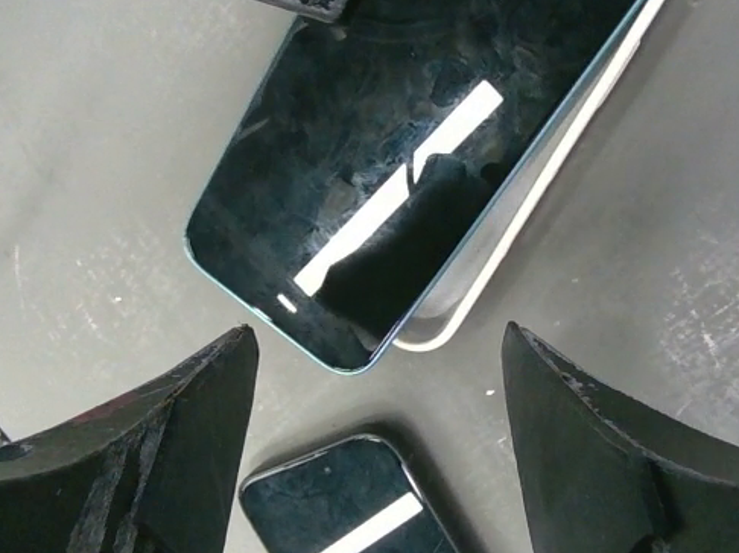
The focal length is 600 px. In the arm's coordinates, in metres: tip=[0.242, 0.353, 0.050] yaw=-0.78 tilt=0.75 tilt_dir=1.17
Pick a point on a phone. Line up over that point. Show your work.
Phone: at (359, 546)
Spot straight below the gripper: (401, 320)
Offset right in the image ≈ -0.020 m
Offset up in the image ≈ -0.085 m
Image right, in the arm's axes = (cos(yaw), sin(yaw)) = (cos(-0.78), sin(-0.78)) = (0.711, -0.703)
Image up, in the arm's axes = (-sin(yaw), cos(yaw)) = (0.703, 0.711)
Move = offset right × image right + offset up × image up = -0.020 × (0.711, -0.703) + (-0.085) × (0.703, 0.711) = (-0.074, -0.046) m
Target = tip + move = (0.242, 0.353) + (-0.074, -0.046) = (0.168, 0.307) m
Length of the move = √((-0.074)² + (-0.046)²) = 0.087 m
Lined up to begin with (within 0.02 m)? 0.087 ≥ 0.02, so no
